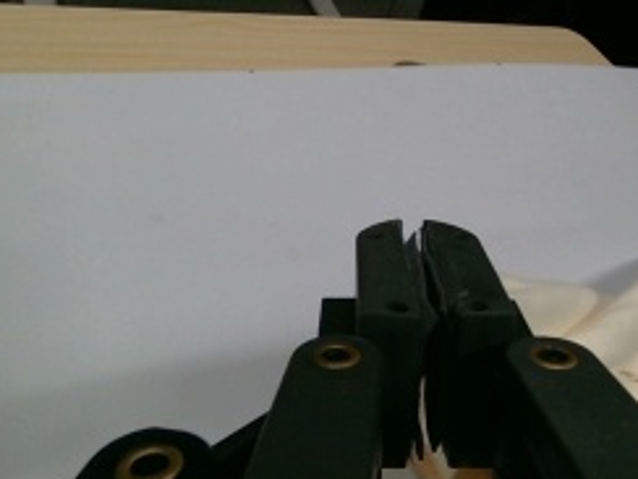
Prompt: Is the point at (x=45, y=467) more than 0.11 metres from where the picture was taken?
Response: yep

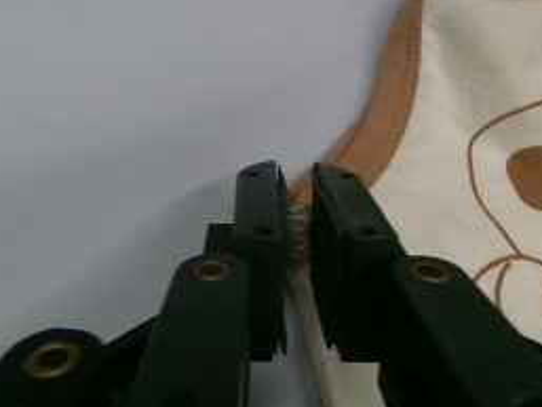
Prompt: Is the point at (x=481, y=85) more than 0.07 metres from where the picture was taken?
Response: yep

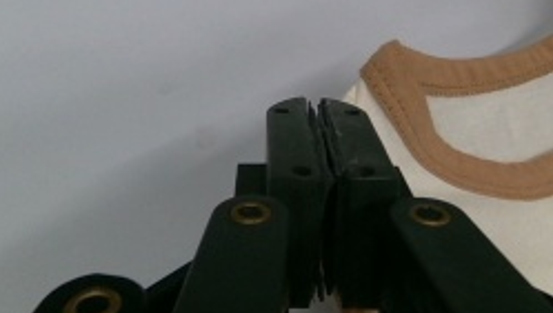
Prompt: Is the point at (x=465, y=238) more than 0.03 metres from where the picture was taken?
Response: yep

